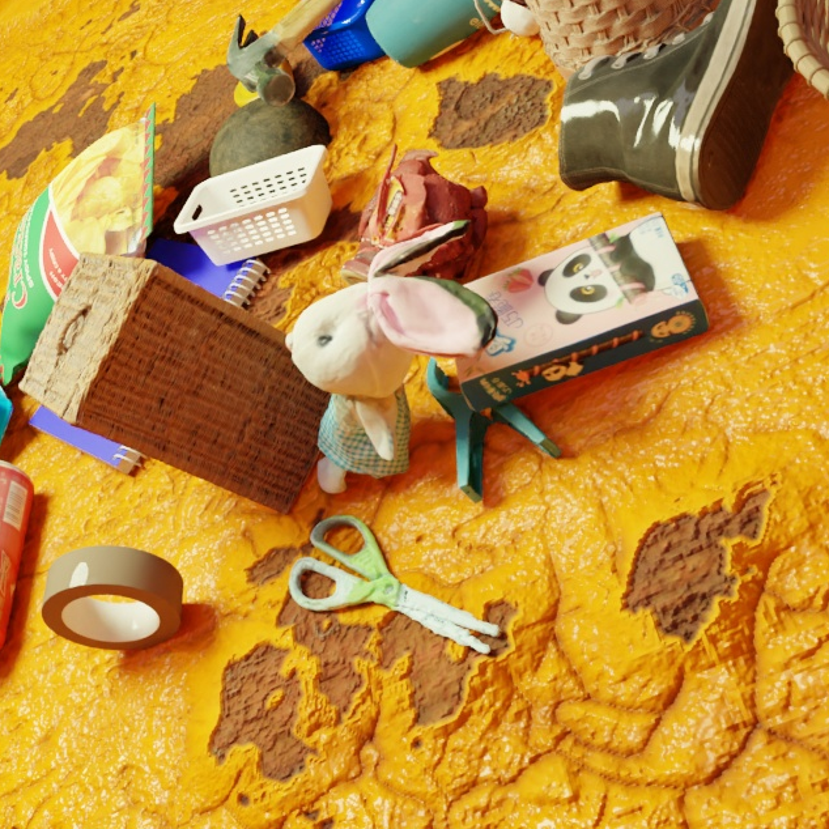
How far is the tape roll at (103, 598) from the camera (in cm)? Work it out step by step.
Edges: (43, 598), (182, 598)
Physical size: about 9.6 cm
Size in the image = 182 - 43 = 139 px
Focal length: about 1200 px
Distance = focal length * physical size / size in the image = 1200 * 9.6 / 139 = 82.9 cm
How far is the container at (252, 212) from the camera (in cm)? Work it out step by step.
Edges: (174, 231), (327, 183)
Physical size: about 13.5 cm
Size in the image = sqrt((327 - 174)^2 + (231 - 183)^2) = 160 px
Distance = focal length * physical size / size in the image = 1200 * 13.5 / 160 = 101.2 cm
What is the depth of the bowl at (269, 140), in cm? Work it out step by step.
Edges: (209, 156), (327, 122)
Physical size: about 11.3 cm
Size in the image = sqrt((327 - 209)^2 + (156 - 122)^2) = 123 px
Distance = focal length * physical size / size in the image = 1200 * 11.3 / 123 = 110.2 cm
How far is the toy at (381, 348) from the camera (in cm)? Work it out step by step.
Edges: (466, 221), (323, 490)
Physical size: about 19.5 cm
Size in the image = sqrt((466 - 323)^2 + (490 - 221)^2) = 305 px
Distance = focal length * physical size / size in the image = 1200 * 19.5 / 305 = 76.7 cm
